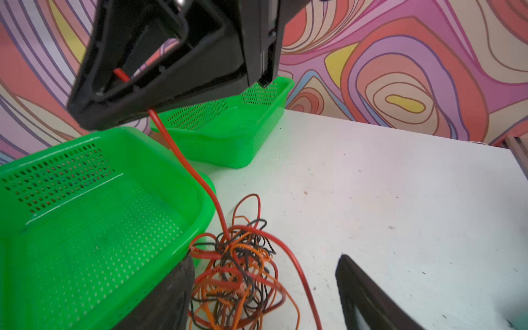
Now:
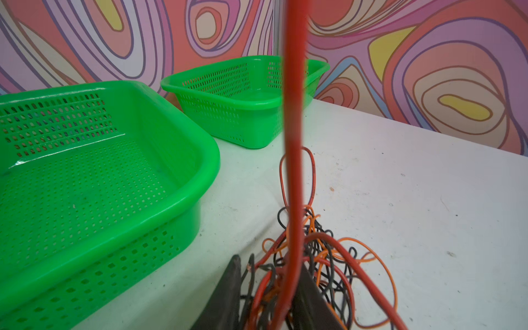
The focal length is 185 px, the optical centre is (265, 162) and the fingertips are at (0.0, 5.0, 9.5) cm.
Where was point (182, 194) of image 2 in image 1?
[194, 229]
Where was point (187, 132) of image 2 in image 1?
[185, 173]
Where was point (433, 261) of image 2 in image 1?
[378, 235]
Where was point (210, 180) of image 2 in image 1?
[212, 213]
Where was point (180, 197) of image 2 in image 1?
[193, 231]
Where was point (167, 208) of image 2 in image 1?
[185, 242]
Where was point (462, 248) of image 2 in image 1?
[399, 222]
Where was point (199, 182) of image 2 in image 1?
[204, 217]
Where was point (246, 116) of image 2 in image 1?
[229, 144]
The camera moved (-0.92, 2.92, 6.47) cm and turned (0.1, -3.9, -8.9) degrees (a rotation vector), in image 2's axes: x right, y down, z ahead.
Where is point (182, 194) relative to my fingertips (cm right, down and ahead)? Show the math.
Match in image 1: (194, 229)
Lens distortion: small, but non-square pixels can throw off triangulation
Depth by eye ≈ 12.7 cm
Right of the camera = (x - centre x) × depth / focal length = (182 - 265) × 12.7 / 185 = -5.7 cm
Down from the camera = (y - centre y) × depth / focal length = (194 - 162) × 12.7 / 185 = 2.2 cm
From the fingertips = (right, down, depth) - fingertips = (-5.7, 2.2, 12.7) - (0.0, 5.0, 9.5) = (-5.7, -2.8, 3.2) cm
Is that point where the fingertips would close? no
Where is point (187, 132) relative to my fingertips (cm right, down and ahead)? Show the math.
Match in image 1: (185, 173)
Lens distortion: small, but non-square pixels can throw off triangulation
Depth by eye ≈ 20.4 cm
Right of the camera ≈ -8.5 cm
Down from the camera ≈ -3.1 cm
From the fingertips = (right, down, depth) - fingertips = (-8.5, -3.1, 20.4) - (0.0, 5.0, 9.5) = (-8.5, -8.1, 10.9) cm
Is that point where the fingertips would close? no
